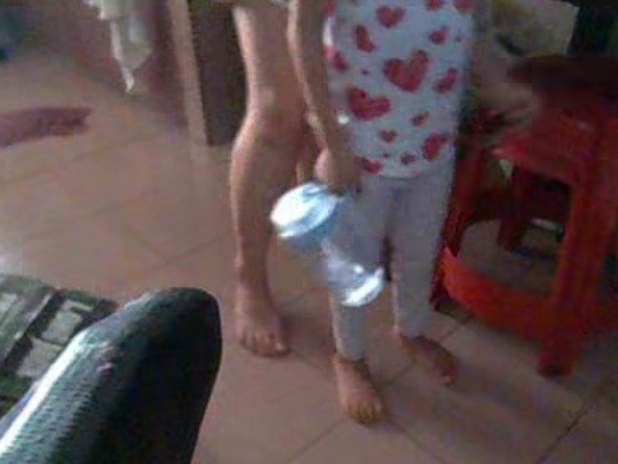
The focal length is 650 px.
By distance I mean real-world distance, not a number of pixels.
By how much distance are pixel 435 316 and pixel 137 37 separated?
103.2 cm

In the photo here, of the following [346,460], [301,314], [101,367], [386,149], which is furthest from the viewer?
[301,314]

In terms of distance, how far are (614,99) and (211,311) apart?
971 mm

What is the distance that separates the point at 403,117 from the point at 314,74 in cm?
11.6

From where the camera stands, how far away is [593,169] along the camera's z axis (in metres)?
0.895

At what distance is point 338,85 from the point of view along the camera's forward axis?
792mm

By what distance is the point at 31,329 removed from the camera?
0.984 m

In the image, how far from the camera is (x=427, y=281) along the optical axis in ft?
3.393

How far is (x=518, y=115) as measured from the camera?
0.873m

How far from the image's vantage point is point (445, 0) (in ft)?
2.314

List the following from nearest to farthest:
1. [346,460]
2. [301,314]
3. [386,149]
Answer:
[386,149]
[346,460]
[301,314]

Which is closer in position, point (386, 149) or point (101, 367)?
point (101, 367)

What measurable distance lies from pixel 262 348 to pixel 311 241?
385mm

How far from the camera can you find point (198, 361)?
0.301 feet

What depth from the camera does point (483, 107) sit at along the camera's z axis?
2.880ft

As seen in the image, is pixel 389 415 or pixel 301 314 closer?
pixel 389 415

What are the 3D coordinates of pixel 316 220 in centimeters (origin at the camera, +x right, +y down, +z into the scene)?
(1.0, -1.3, 79.8)

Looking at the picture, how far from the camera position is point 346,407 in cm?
102.8

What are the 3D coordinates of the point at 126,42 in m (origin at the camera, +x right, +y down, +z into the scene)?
(-0.440, -0.460, 1.701)

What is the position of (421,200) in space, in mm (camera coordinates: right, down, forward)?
(158, -44, 909)

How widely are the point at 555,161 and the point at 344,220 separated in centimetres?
33.6

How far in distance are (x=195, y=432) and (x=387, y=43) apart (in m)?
0.684
